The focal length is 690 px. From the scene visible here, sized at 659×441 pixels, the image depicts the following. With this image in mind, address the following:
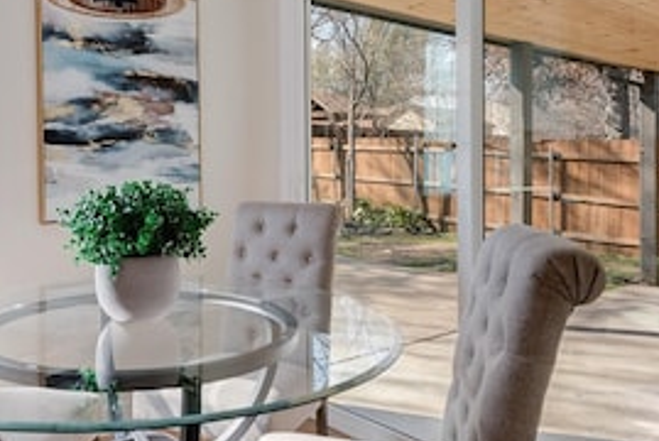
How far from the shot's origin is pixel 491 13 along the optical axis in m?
2.61

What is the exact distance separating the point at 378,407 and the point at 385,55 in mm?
1510

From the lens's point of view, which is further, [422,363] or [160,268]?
[422,363]

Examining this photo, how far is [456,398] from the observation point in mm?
1706

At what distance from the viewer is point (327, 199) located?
3.25 m

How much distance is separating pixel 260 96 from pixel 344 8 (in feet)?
2.05

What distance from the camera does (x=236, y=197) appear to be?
3494mm

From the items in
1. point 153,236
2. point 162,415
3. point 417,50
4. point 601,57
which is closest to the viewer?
point 162,415

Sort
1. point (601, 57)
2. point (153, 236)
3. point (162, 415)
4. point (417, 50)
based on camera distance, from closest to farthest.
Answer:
point (162, 415), point (153, 236), point (601, 57), point (417, 50)

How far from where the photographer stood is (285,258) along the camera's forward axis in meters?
2.62

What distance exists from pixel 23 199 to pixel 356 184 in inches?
57.1

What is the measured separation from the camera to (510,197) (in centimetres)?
260

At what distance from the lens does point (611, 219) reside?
2.40 metres

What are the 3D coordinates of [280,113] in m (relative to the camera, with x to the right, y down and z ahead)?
(-0.26, -0.53, 3.34)

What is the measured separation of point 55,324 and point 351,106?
1.75m

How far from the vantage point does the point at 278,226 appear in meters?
2.66

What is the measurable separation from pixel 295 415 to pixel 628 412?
1071 mm

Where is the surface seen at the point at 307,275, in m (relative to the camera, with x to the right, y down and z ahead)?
(-0.10, 0.20, 2.57)

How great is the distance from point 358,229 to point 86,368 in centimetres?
183

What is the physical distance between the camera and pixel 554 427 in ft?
8.39

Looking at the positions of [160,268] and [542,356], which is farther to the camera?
[160,268]

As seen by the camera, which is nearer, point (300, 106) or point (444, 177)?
point (444, 177)

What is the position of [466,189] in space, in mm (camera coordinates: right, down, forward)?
(491, -125, 2675)
